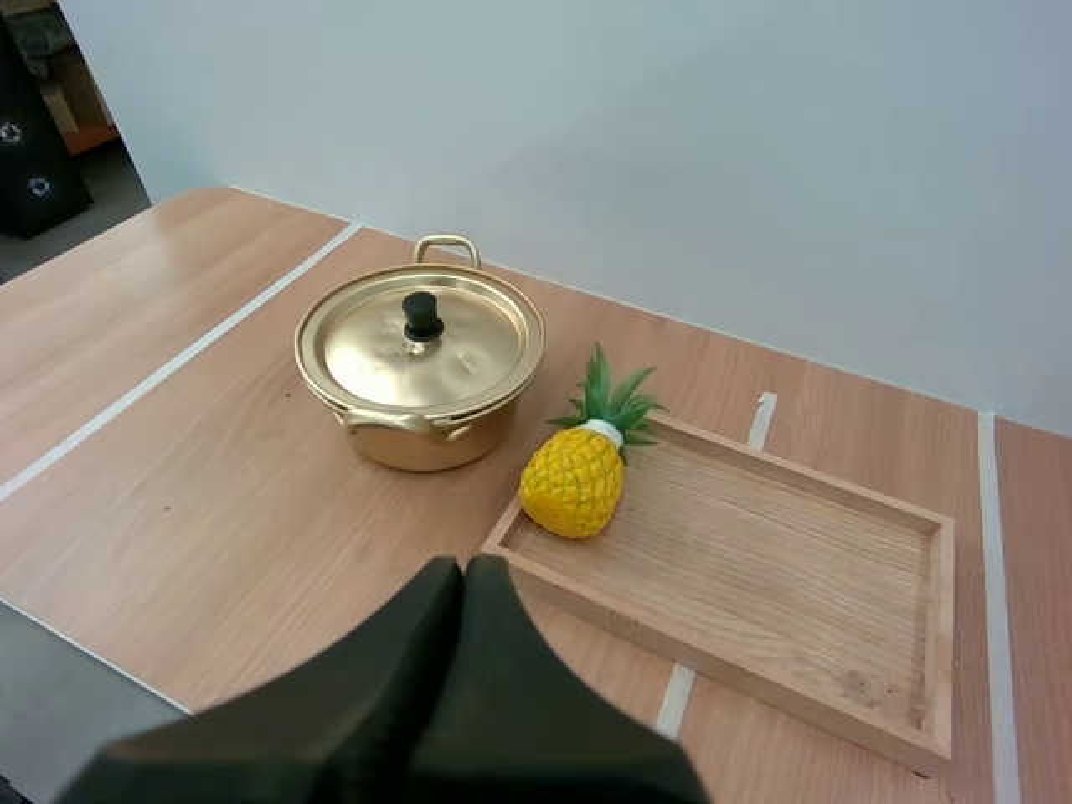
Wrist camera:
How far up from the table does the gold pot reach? Around 0.100 m.
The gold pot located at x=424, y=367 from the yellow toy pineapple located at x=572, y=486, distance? Around 0.128 m.
